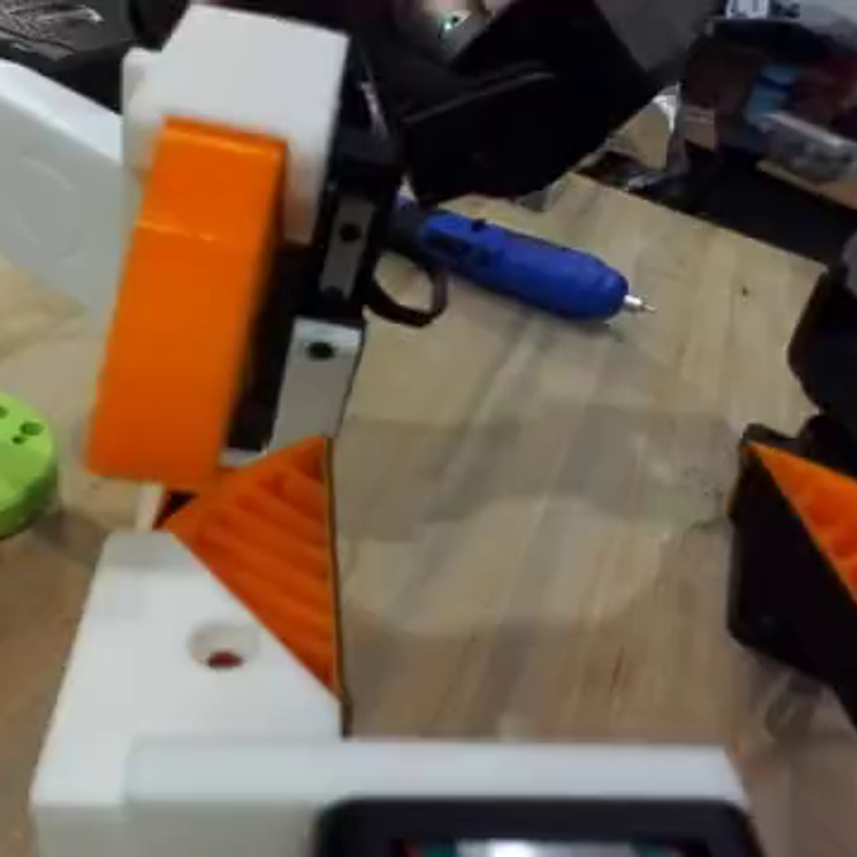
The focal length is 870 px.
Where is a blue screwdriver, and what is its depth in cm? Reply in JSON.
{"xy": [546, 274], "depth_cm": 61.1}
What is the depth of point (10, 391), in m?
0.434
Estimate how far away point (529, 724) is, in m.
0.348
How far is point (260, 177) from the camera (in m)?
0.135
